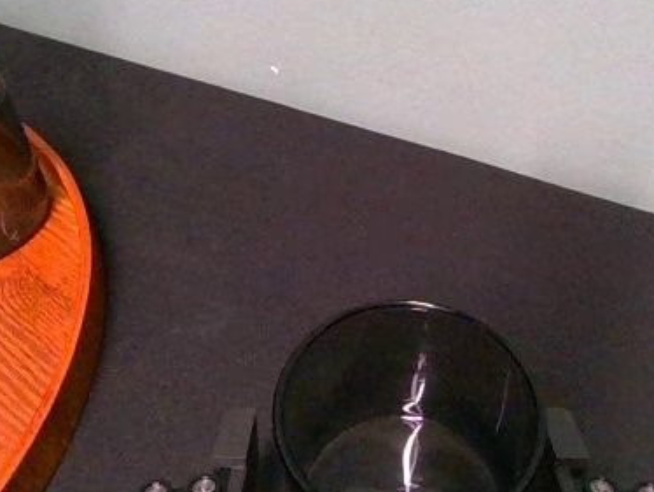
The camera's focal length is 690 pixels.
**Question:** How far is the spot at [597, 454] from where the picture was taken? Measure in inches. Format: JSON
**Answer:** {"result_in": 8.9}

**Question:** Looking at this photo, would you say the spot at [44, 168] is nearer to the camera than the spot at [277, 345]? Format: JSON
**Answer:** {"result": false}

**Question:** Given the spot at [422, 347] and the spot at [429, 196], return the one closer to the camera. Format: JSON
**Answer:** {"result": "spot at [422, 347]"}

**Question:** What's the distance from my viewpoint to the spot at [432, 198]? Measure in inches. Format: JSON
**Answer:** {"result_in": 12.7}

